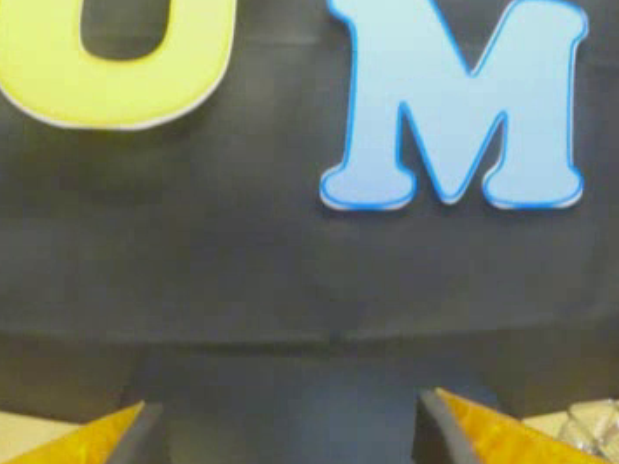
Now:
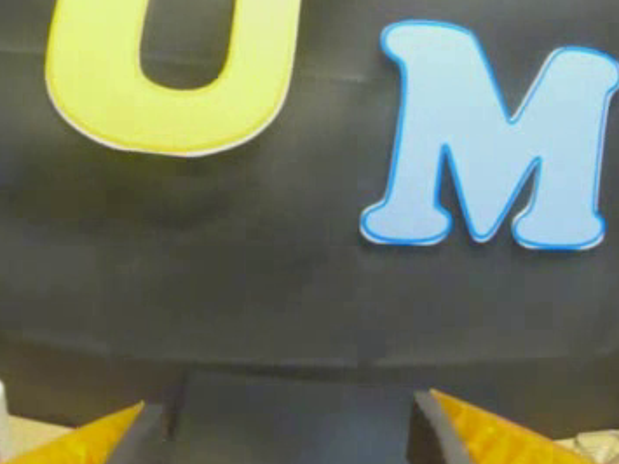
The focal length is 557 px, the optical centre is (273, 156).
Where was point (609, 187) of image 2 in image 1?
[583, 140]
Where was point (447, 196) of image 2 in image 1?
[409, 156]
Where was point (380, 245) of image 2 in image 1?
[343, 211]
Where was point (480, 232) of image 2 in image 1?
[448, 193]
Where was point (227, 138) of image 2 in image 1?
[172, 107]
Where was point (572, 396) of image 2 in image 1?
[563, 365]
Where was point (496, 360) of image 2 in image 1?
[477, 328]
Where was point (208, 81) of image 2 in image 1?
[150, 51]
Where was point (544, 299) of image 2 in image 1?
[523, 261]
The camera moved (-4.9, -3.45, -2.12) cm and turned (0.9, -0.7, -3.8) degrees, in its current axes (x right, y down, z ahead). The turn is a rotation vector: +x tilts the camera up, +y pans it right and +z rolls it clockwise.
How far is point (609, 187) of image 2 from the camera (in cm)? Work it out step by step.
Match in image 1: (583, 140)
Lens distortion: too large to triangulate
Estimated depth ~ 69.6 cm
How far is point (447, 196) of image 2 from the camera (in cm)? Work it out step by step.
Match in image 1: (409, 156)
Lens distortion: too large to triangulate
Estimated depth ~ 69.6 cm
